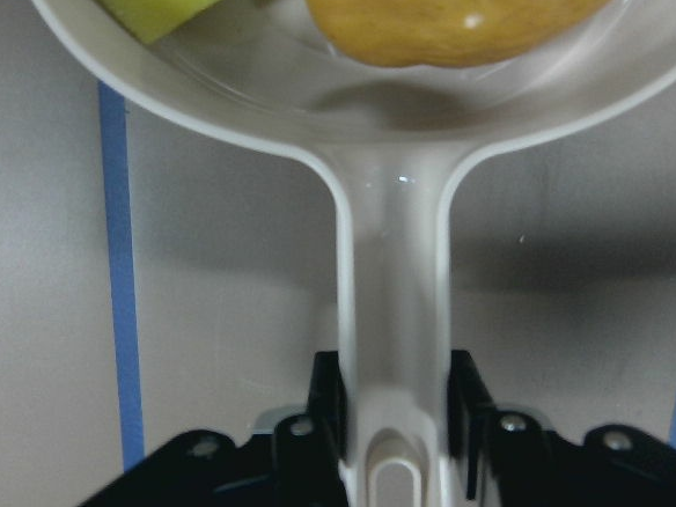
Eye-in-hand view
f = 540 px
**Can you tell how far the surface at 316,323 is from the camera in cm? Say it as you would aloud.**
twenty-two centimetres

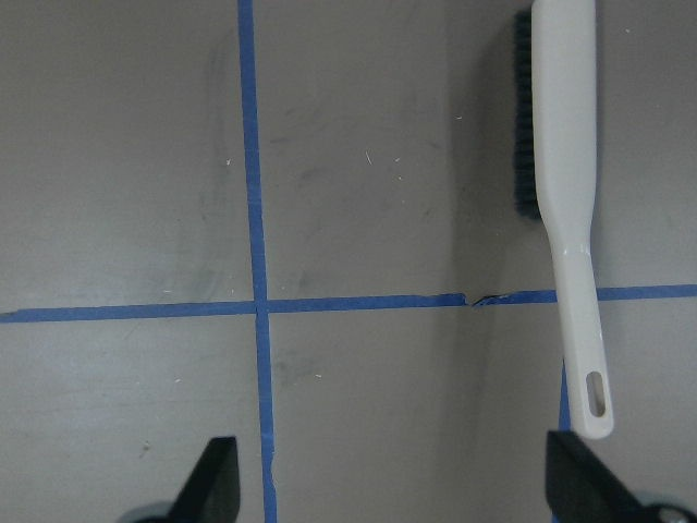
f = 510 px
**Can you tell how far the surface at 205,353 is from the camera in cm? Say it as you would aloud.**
thirty-eight centimetres

